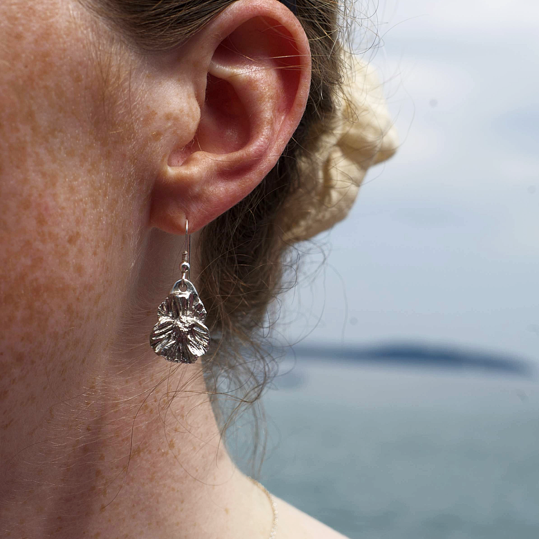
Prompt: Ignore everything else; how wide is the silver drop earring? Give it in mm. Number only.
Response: 12

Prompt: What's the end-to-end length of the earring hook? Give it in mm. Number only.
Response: 17

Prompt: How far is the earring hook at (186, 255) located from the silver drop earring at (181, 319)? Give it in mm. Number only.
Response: 17

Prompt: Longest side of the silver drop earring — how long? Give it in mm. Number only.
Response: 37

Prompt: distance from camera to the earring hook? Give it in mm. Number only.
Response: 249

